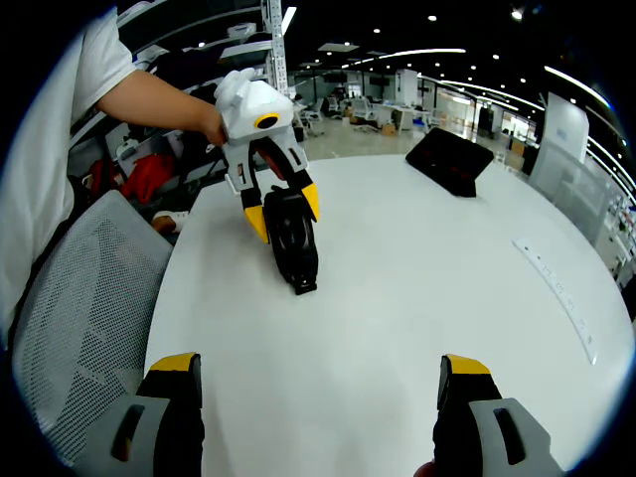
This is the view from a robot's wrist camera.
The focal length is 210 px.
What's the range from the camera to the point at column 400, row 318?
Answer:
about 19 centimetres
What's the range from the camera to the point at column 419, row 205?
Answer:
about 34 centimetres
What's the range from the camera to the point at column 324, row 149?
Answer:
about 271 centimetres
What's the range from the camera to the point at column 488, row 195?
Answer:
about 37 centimetres
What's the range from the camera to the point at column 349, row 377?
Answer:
about 15 centimetres
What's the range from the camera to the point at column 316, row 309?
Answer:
about 21 centimetres
